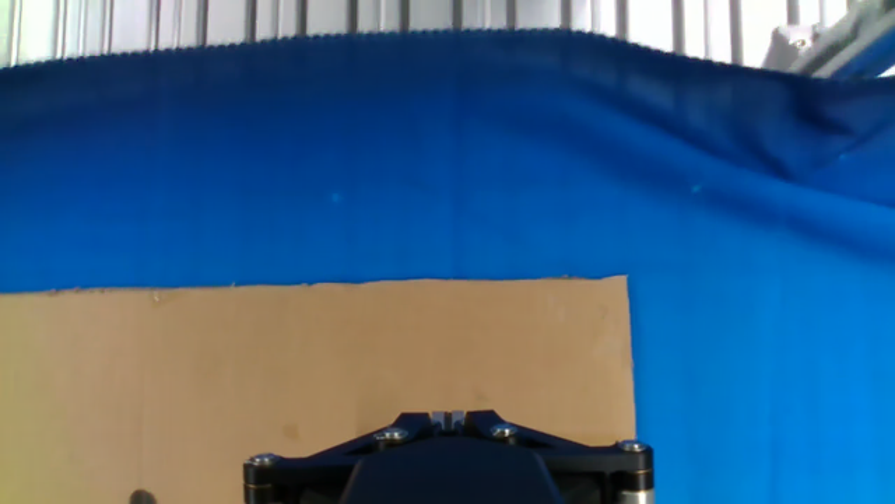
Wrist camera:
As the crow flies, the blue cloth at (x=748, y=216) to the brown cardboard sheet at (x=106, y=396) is 47.3 cm.
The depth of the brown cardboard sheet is 46.0 cm.
